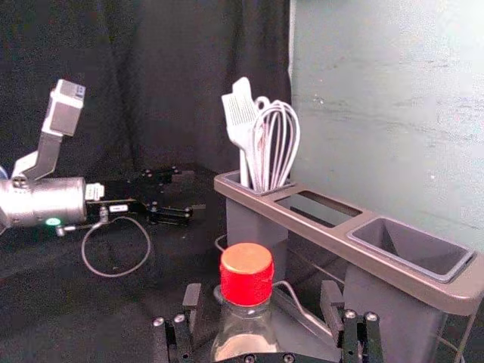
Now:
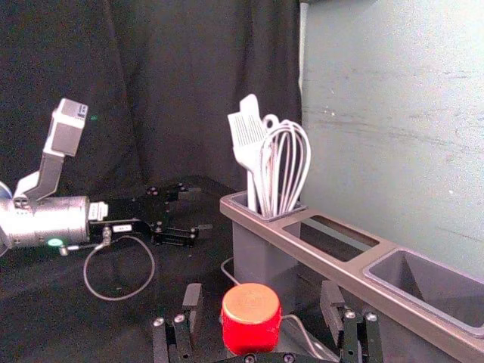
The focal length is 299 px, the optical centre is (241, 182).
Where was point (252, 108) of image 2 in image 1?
[245, 90]
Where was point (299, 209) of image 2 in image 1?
[289, 185]
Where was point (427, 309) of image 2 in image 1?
[401, 261]
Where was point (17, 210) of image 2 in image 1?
[15, 189]
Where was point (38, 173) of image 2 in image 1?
[36, 153]
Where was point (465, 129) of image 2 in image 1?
[446, 116]
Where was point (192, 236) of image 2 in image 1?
[186, 215]
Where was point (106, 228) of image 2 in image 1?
[103, 208]
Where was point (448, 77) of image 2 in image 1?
[431, 66]
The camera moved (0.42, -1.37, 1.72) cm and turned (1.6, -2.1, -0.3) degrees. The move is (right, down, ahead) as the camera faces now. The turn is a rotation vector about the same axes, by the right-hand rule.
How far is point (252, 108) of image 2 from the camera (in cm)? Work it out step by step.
Match in image 1: (245, 90)
Lens distortion: small
Without the rotation = (245, 90) rotated by (-1.6, 2.1, 0.3) degrees = (256, 99)
Shift in y = 99 - 108 = -9 px, too small to triangulate
Depth by eye ≈ 29.2 cm
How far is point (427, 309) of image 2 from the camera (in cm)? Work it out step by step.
Match in image 1: (401, 261)
Lens distortion: small
Without the rotation = (401, 261) rotated by (-1.6, 2.1, 0.3) degrees = (416, 273)
Shift in y = 273 - 309 = -36 px
Pixels from centre = 273 - 182 = 91 px
Depth = (focal length × move down - pixels from centre × move ahead) / shift = (299 × (-1.37) - 91 × 1.72) / (-36) = (-409.63 - 156.52) / (-36) = -566.15 / (-36) = 15.7 cm
